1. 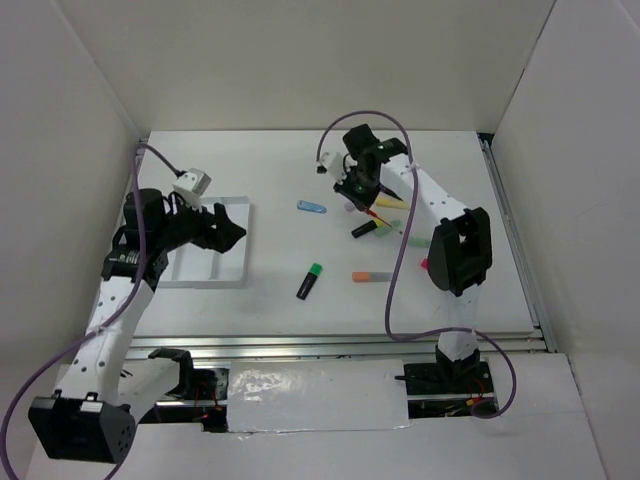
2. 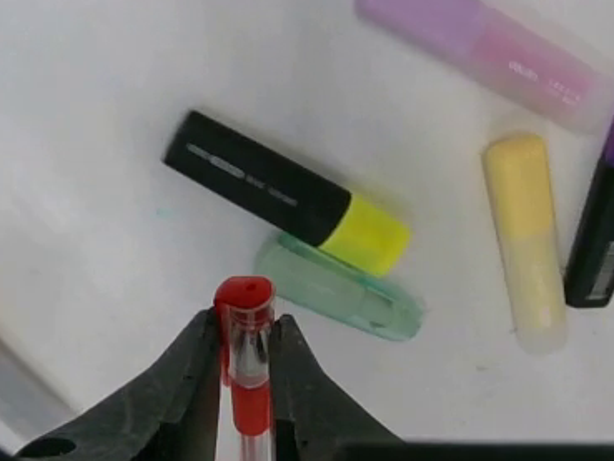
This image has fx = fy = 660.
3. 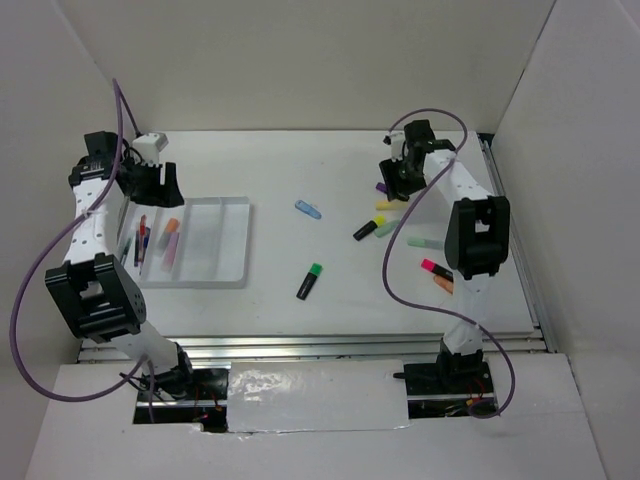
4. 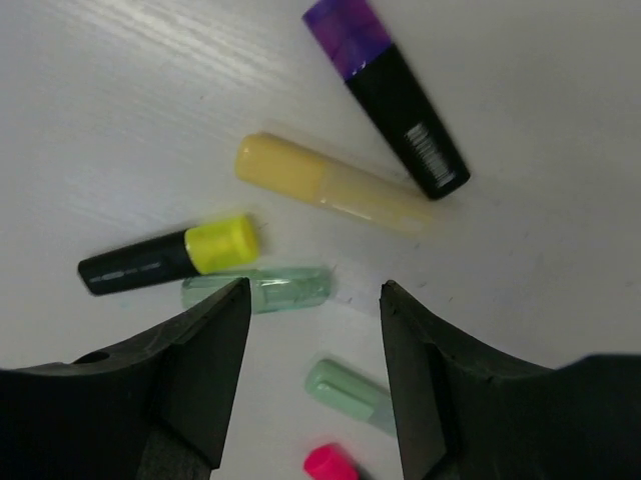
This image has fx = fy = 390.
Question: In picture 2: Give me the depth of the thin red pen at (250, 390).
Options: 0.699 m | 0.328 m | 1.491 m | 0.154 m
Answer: 0.154 m

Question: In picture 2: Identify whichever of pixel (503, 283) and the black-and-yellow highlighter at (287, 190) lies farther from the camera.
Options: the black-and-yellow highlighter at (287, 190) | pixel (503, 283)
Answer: pixel (503, 283)

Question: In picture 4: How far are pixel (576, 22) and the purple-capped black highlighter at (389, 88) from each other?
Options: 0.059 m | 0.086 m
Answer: 0.086 m

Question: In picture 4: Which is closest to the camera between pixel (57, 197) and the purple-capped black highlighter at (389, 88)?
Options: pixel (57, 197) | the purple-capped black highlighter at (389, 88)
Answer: the purple-capped black highlighter at (389, 88)

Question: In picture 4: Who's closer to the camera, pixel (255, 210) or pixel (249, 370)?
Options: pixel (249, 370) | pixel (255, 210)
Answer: pixel (255, 210)

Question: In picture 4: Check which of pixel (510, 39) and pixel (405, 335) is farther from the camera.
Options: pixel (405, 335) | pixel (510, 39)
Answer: pixel (510, 39)

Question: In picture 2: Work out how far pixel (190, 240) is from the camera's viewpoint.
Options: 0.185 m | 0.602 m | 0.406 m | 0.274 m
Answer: 0.274 m

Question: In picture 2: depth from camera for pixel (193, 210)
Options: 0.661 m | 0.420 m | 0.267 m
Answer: 0.267 m

